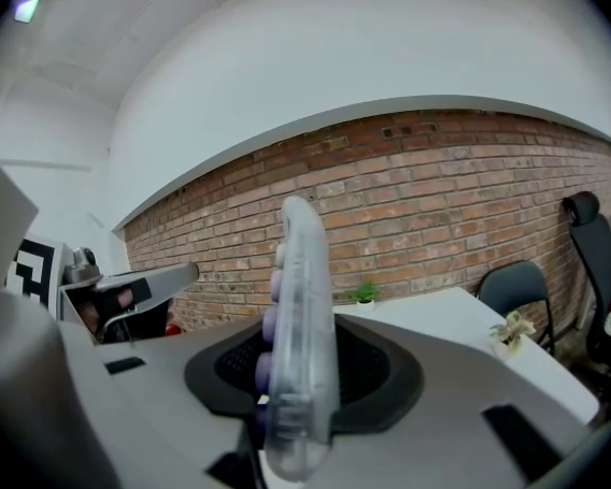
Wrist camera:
The distance from the camera to the spot at column 369, row 213 is 54.7cm.
The spot at column 369, row 102 and the spot at column 369, row 213 sit about 36.4cm from each other.
Out of the spot at column 347, row 260 and the spot at column 369, row 102, closest to the camera is the spot at column 369, row 102.
